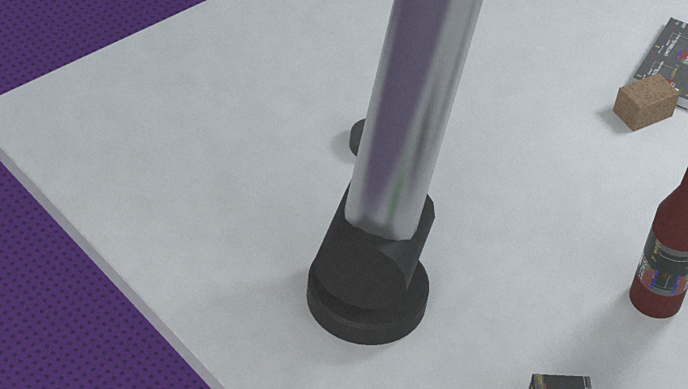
Edge to edge, the box located at <646, 102> spans 0.06 meters.
The length of the box located at <646, 102> is about 0.08 meters.
The box located at <646, 102> has a depth from the camera of 1.96 meters.
